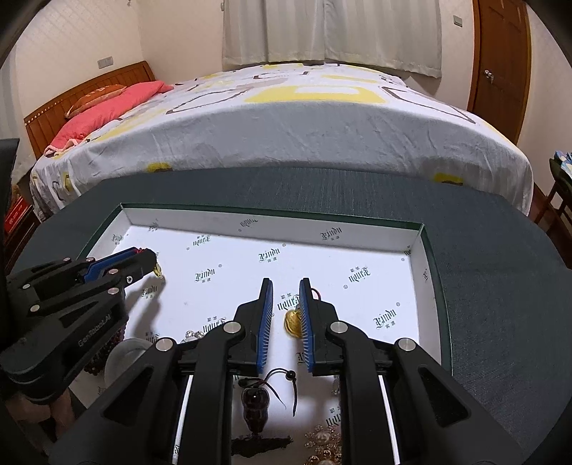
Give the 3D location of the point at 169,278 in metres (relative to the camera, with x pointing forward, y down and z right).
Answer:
(0.178, 0.044, -0.107)

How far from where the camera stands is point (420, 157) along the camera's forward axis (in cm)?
29.9

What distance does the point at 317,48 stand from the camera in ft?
3.736

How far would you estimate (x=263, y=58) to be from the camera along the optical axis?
4.181 ft

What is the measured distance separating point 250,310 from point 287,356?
63 millimetres

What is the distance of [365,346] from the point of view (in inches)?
2.62

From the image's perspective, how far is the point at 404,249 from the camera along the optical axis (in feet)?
0.568

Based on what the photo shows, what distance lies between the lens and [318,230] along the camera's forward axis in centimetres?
18.3

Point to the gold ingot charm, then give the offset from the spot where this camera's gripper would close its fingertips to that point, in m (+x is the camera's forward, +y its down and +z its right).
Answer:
[292,324], offset (0.012, 0.027, 0.003)

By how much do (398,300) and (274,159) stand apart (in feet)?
0.941

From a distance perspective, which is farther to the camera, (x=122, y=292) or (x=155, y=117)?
(x=155, y=117)

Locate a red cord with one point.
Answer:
(316,292)

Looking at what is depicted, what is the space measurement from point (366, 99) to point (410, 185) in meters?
0.160

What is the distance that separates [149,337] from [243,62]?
1.803 m

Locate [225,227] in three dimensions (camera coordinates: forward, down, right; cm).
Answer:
(20.3, -0.3, -5.7)

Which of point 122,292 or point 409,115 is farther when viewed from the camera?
point 409,115

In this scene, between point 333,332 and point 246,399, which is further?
point 246,399

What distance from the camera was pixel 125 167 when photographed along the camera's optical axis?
0.421m

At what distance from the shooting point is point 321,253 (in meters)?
0.186
